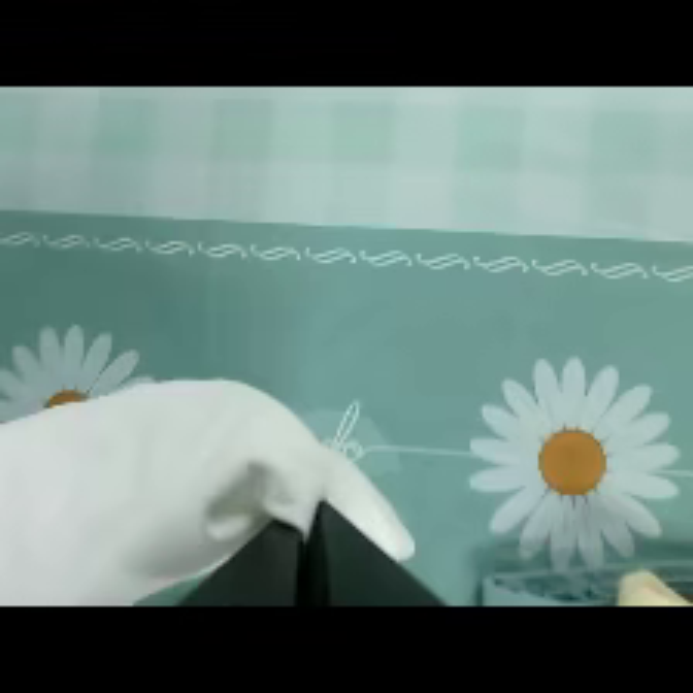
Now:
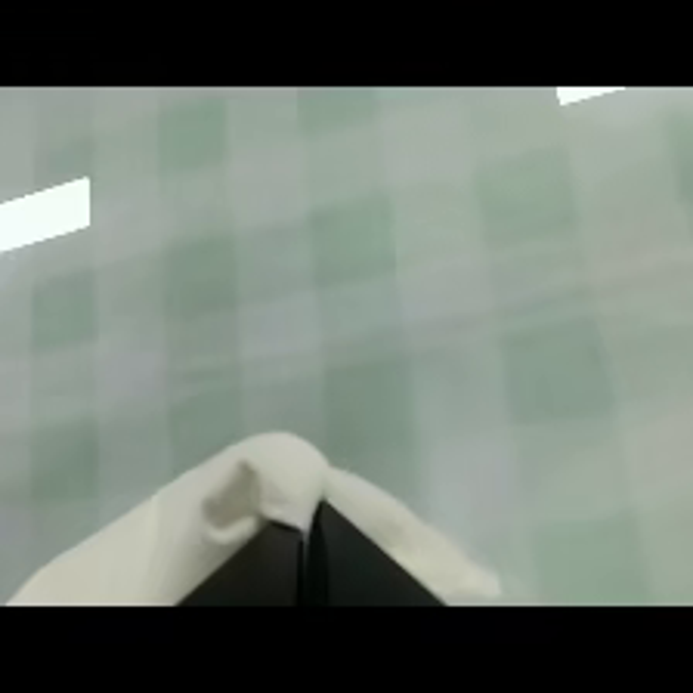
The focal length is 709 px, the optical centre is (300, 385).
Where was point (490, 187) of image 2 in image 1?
out of view
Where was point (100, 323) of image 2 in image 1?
out of view
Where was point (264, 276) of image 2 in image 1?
out of view
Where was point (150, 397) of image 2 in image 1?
out of view
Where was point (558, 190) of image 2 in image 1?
out of view
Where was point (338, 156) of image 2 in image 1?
out of view
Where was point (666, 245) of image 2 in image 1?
out of view
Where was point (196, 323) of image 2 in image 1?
out of view
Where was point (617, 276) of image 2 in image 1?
out of view
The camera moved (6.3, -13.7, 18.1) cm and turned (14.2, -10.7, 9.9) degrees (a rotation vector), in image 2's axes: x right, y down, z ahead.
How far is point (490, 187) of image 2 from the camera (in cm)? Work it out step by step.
Match in image 1: out of view, so can't triangulate
Depth ≈ 30.2 cm
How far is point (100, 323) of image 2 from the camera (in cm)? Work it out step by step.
Match in image 1: out of view, so can't triangulate
Depth ≈ 34.9 cm
